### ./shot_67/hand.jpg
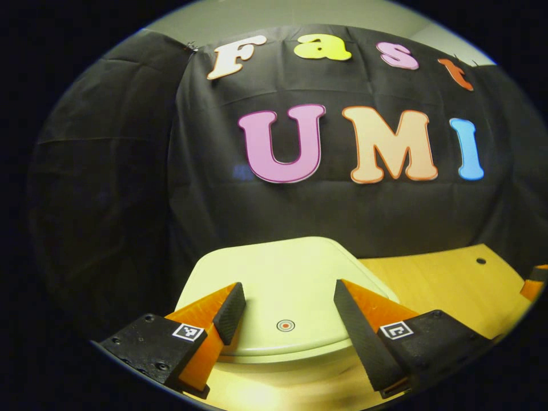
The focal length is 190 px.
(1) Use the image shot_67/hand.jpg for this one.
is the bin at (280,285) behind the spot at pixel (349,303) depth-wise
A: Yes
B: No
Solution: A
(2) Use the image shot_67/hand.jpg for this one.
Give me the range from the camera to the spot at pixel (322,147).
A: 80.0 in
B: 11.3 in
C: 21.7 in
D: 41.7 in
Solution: C
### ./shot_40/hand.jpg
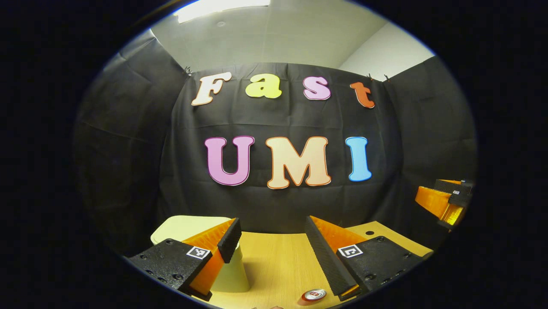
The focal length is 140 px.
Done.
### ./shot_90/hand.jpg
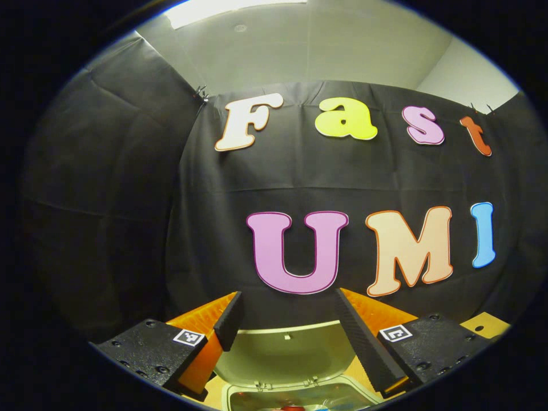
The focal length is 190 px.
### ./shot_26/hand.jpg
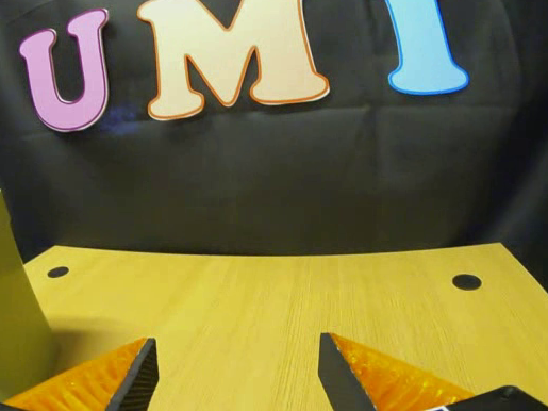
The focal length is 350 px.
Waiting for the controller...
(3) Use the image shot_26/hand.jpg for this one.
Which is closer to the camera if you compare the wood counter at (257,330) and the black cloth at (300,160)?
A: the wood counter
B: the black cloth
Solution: A
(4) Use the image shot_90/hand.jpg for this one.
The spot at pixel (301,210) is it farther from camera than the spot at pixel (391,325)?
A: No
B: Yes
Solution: B
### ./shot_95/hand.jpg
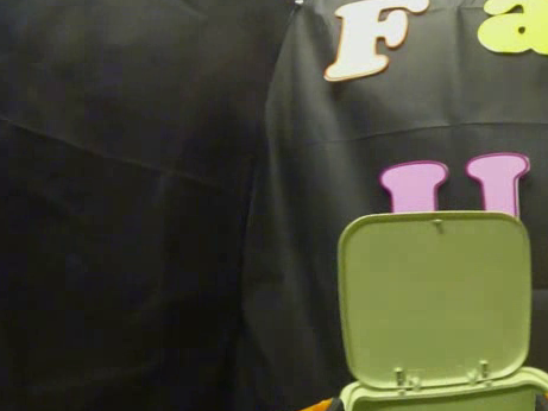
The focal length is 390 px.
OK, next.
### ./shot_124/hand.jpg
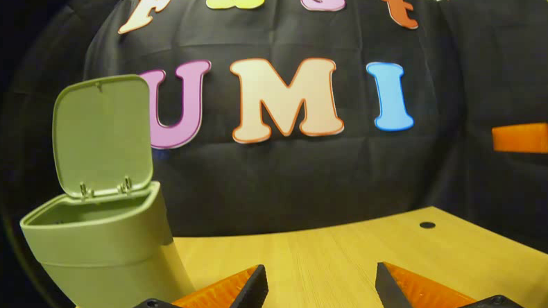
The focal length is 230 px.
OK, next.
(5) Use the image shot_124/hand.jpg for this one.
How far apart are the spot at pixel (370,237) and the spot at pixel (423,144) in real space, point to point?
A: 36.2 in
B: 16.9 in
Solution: B
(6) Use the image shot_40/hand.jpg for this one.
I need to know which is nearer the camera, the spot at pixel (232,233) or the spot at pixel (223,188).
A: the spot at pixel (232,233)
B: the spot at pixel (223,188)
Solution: A
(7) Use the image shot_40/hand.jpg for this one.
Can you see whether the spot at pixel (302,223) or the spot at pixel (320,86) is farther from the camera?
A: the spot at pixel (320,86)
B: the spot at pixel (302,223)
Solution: A
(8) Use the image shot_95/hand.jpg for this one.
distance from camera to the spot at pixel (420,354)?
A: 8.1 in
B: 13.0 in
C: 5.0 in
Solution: B
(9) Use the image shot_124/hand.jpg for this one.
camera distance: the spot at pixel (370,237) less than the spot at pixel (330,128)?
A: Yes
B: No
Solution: A
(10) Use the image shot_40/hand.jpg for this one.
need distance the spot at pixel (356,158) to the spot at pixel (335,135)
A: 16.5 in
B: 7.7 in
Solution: B
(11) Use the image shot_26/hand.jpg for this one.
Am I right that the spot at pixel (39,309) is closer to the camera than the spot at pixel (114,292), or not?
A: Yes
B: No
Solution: A
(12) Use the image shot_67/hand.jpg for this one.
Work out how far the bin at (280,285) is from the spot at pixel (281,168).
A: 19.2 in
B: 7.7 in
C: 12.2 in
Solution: A
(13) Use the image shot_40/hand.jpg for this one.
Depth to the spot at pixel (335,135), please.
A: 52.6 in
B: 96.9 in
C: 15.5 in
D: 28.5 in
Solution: D
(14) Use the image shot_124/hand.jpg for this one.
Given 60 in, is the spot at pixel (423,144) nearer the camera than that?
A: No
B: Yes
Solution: B
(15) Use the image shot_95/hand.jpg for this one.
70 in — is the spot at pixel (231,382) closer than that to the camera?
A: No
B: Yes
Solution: B
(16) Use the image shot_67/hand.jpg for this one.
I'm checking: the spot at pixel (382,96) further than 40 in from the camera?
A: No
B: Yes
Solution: A
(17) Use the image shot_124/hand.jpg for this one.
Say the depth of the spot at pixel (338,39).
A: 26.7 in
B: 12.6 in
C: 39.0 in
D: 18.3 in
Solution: A
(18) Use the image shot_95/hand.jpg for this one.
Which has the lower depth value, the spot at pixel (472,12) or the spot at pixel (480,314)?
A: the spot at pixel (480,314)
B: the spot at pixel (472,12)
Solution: A
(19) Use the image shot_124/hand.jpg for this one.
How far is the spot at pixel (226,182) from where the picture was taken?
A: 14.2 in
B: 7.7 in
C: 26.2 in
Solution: C
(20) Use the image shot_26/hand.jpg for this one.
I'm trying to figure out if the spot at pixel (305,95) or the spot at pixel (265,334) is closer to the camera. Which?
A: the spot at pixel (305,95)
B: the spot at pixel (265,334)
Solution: B
